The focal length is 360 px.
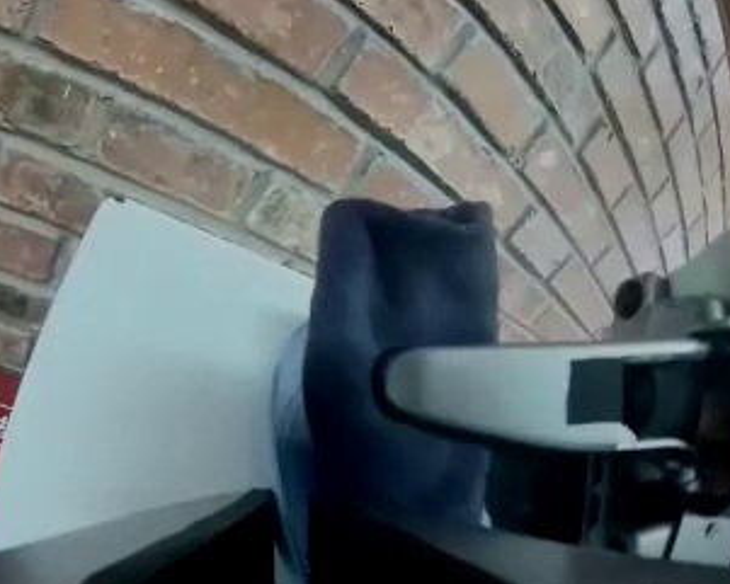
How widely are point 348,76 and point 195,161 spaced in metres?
0.121

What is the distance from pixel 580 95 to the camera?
1.030ft

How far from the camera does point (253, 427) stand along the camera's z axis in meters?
0.160

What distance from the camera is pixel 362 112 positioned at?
10.12 inches

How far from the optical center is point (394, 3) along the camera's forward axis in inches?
8.54

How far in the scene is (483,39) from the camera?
0.832 feet

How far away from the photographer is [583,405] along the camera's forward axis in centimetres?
9.9

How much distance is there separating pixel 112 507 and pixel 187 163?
8.62 inches

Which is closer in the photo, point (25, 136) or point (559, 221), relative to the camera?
point (25, 136)

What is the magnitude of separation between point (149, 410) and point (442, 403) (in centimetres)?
11.3

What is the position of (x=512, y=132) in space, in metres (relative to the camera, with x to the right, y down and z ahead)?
(0.133, -0.141, 0.313)

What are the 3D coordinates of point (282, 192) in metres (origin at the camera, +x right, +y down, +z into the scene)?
(-0.061, -0.077, 0.271)

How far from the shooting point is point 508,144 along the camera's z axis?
31.9cm

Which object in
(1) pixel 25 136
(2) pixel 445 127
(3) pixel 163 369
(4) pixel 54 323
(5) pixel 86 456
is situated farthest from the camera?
(2) pixel 445 127

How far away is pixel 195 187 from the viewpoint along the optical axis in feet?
0.793

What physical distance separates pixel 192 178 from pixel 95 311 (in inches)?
5.23

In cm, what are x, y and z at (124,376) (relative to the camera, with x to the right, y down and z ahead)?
(-10.0, 3.5, 12.9)

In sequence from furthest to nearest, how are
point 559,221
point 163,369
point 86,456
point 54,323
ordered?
point 559,221 > point 163,369 > point 54,323 > point 86,456

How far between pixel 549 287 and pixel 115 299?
1.606 ft

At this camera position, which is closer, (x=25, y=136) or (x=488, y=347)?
(x=488, y=347)

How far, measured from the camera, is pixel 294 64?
21.9 centimetres

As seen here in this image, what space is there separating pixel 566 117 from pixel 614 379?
316mm

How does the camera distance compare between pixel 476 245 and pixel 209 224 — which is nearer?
pixel 476 245
